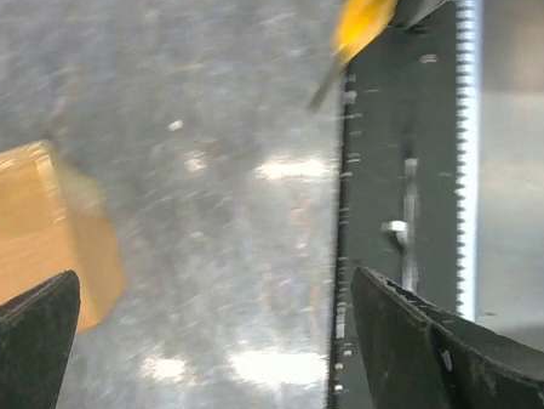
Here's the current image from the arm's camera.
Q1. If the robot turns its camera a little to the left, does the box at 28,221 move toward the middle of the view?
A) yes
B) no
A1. A)

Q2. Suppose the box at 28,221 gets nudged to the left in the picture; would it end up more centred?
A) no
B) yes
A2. A)

